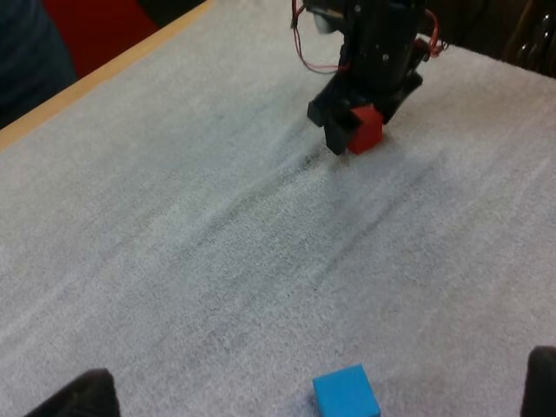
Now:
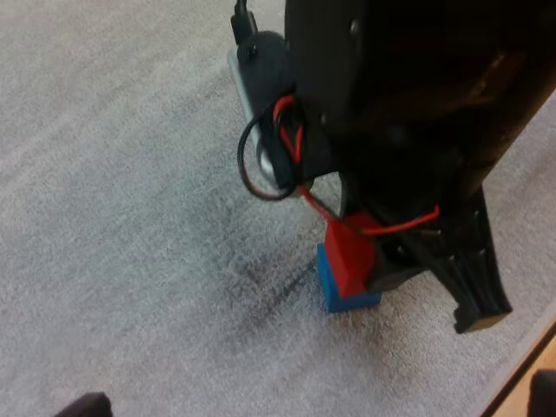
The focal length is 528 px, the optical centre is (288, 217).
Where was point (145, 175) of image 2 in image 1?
[145, 323]
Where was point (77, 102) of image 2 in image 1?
[79, 261]
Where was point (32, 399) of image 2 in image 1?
out of view
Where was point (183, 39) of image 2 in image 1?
[175, 194]
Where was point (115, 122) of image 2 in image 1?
[115, 276]
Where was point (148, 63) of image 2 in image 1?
[144, 219]
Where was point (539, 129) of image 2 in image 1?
[506, 244]
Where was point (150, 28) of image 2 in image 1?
[144, 187]
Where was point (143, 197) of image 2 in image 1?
[144, 346]
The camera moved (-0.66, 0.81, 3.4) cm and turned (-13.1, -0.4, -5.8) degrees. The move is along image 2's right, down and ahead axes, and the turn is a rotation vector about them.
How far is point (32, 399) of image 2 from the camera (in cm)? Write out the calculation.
Match in image 1: out of view, so can't triangulate
Depth by eye ≈ 37.4 cm
